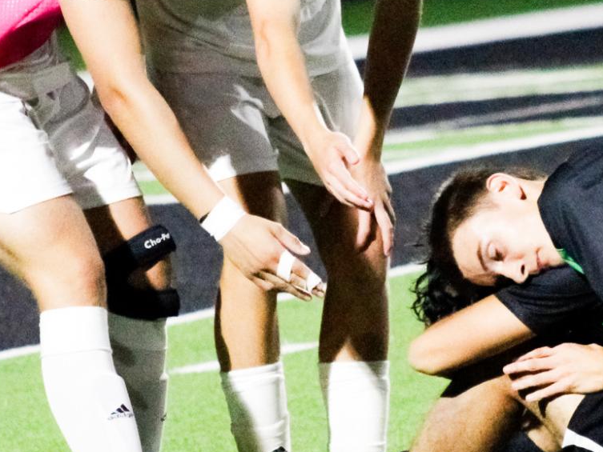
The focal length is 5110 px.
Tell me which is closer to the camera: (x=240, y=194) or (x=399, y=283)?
(x=240, y=194)

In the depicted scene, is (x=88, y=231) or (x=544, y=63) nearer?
(x=88, y=231)

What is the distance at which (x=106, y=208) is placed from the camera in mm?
11291

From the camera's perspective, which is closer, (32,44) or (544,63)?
(32,44)

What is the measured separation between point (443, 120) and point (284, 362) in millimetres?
10982

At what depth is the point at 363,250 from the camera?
11.7 metres

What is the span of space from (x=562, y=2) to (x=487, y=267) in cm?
2976

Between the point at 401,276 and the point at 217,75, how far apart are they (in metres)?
6.88

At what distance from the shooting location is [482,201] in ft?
35.6

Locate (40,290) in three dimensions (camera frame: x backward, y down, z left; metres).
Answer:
(-10.75, 0.14, 0.55)

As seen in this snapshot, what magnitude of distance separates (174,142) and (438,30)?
89.8ft

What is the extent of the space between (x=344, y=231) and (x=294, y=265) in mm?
1667

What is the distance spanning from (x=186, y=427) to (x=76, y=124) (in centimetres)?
324

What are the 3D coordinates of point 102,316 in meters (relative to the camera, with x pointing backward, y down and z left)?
(-10.74, 0.19, 0.42)

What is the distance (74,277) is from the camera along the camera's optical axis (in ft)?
34.9

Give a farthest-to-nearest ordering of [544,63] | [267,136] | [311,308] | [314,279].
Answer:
[544,63] > [311,308] > [267,136] > [314,279]

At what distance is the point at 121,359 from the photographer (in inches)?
454

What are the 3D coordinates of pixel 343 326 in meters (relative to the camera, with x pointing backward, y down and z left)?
(-11.93, 0.23, -0.10)

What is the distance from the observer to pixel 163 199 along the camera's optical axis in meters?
22.9

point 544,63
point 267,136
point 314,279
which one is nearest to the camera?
point 314,279

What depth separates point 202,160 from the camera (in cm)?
1170

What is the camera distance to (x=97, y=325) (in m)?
10.7

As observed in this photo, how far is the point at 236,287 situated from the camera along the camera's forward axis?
11665 mm
